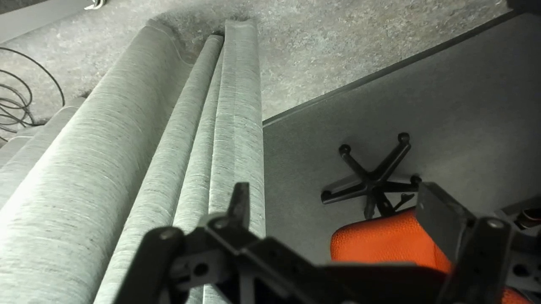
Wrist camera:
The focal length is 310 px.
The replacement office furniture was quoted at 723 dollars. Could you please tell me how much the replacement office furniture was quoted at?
It was quoted at 723 dollars.
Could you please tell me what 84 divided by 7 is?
It is 12.
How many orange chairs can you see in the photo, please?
There is one orange chair.
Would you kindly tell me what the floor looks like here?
The floor has a mottled grey surface, with a smoother, darker grey area on the right.
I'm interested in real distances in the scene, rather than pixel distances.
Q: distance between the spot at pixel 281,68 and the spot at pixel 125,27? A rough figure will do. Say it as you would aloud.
Sixty-nine centimetres
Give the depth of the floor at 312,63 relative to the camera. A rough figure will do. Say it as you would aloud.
One hundred forty-two centimetres
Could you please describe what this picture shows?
Seen past the black parts of a gripper, the picture shows long folds or rolls of light grey-green fabric beside a dark grey panel or mat, with an orange swivel chair on a black wheeled base and a loose black cable at the left edge.
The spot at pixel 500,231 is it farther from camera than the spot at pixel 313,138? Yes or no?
No
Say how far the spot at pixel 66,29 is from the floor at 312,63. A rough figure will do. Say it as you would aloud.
One hundred six centimetres
